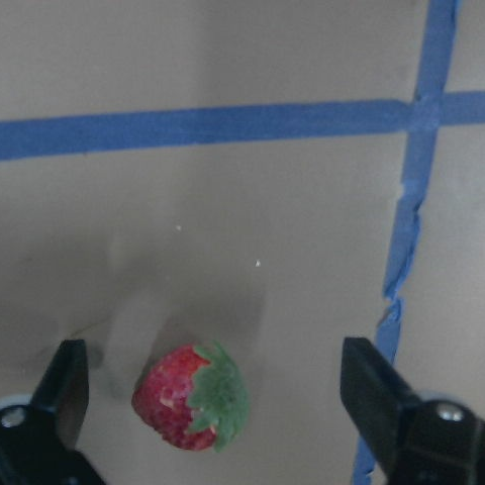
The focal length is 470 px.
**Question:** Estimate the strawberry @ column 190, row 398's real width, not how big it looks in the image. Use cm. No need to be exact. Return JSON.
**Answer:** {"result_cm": 3}

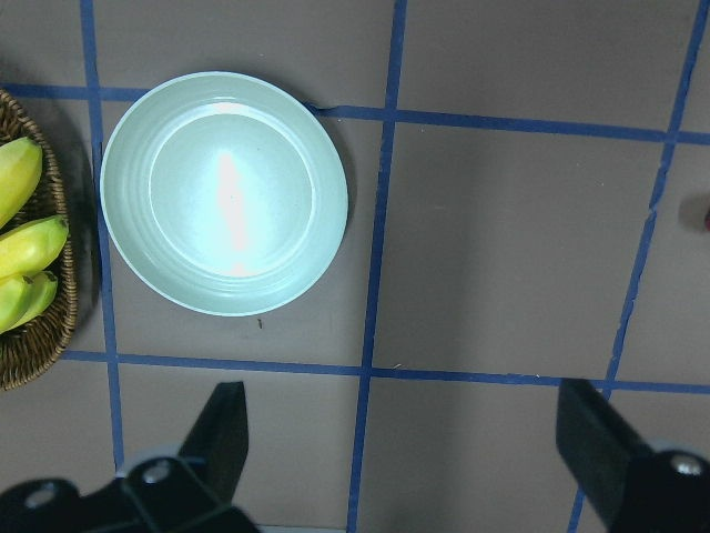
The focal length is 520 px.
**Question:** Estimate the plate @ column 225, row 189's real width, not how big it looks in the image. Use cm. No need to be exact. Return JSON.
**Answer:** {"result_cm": 19}

